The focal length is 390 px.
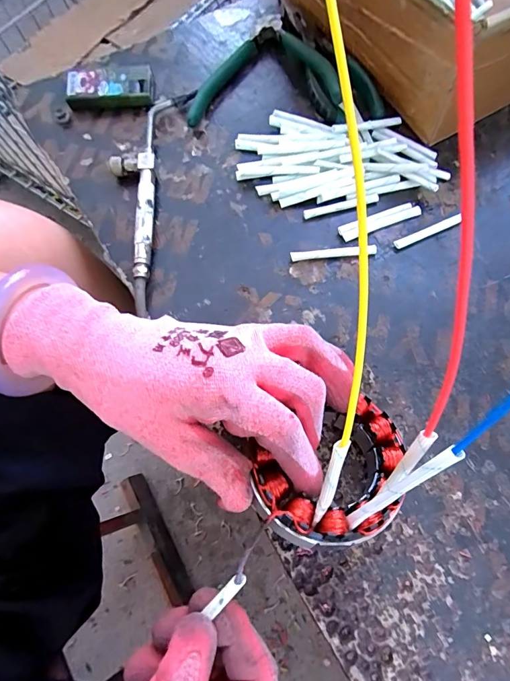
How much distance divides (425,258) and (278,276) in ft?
0.37

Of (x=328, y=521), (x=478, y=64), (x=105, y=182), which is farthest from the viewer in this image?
(x=105, y=182)

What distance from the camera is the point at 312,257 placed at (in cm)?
28.8

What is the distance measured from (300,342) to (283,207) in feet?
0.49

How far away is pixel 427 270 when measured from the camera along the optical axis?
0.919ft

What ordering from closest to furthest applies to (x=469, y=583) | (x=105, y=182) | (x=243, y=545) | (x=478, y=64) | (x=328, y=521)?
1. (x=328, y=521)
2. (x=469, y=583)
3. (x=478, y=64)
4. (x=105, y=182)
5. (x=243, y=545)

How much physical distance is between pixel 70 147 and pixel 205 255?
0.15 metres

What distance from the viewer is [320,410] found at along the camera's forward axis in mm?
194

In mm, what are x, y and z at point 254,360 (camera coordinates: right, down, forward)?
(1, 10, 185)

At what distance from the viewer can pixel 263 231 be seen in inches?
11.88

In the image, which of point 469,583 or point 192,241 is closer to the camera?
point 469,583

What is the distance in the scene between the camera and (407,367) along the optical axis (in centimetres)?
25.6

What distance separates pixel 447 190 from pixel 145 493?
2.386 ft

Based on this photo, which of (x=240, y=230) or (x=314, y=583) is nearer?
(x=314, y=583)

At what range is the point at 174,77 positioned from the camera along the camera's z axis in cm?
36.7

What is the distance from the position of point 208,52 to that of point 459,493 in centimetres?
42.1

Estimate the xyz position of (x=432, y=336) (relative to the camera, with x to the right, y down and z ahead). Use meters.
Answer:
(0.127, -0.002, 0.261)

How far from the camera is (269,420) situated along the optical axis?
0.17 m

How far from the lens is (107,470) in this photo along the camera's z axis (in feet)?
2.71

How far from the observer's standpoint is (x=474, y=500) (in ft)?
0.72

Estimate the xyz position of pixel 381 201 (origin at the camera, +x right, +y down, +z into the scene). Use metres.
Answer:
(0.102, -0.109, 0.302)

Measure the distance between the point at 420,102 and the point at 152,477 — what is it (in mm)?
765

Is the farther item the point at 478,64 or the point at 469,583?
the point at 478,64
